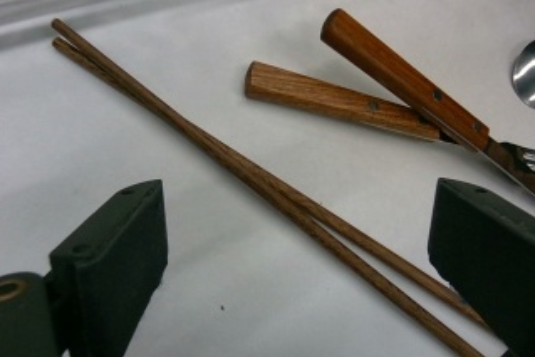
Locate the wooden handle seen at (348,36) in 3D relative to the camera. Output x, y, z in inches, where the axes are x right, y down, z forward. 1.3, -2.4, 6.2
